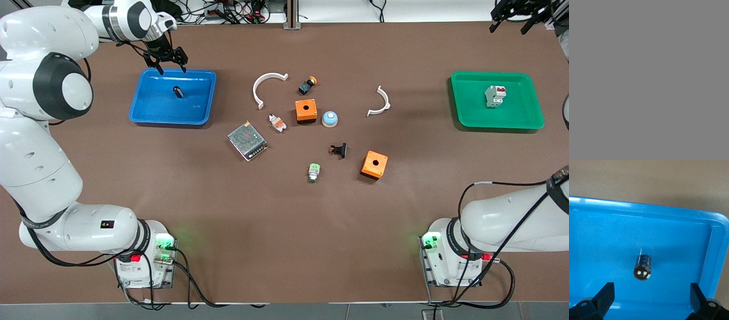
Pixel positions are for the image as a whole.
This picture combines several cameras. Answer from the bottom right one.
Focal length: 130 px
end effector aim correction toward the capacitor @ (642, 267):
Left 2.0 cm, up 1.3 cm.
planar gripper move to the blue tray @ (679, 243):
Right 4.8 cm, up 4.9 cm.
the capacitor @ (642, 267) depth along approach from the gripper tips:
5.7 cm.
